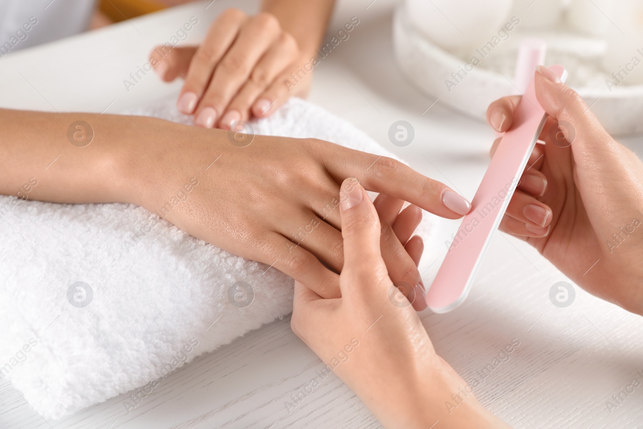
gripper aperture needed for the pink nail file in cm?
1.7 cm
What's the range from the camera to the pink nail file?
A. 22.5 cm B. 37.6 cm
B.
